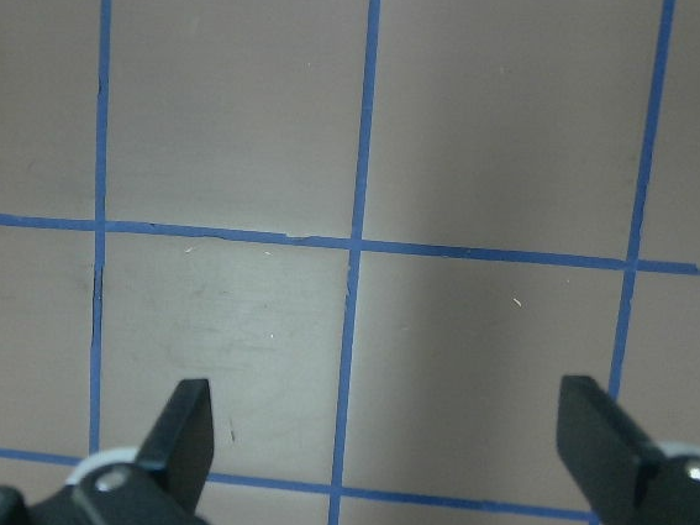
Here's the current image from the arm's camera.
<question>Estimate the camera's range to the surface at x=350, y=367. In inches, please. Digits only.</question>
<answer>21.0</answer>
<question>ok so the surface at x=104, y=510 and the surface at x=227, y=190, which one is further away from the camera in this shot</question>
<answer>surface at x=227, y=190</answer>
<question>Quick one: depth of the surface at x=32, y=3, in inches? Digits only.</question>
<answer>20.0</answer>
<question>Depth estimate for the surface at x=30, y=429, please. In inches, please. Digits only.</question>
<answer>22.3</answer>
